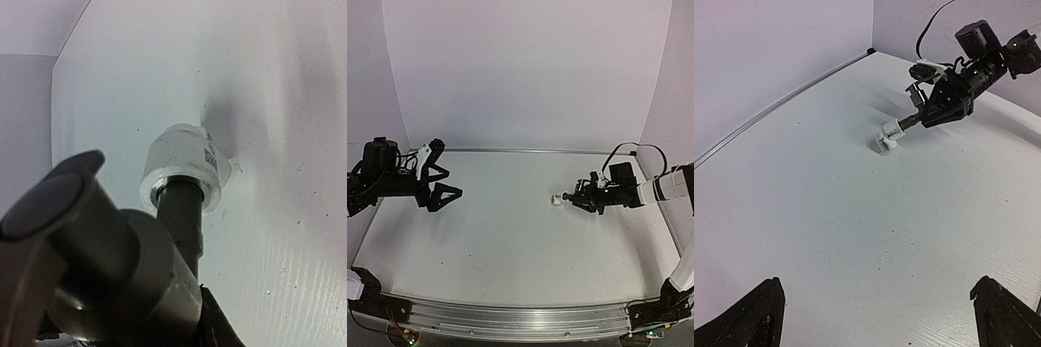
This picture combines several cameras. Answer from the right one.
Measured at the fingertips, my distance to the faucet at (893, 128) is 395 mm.
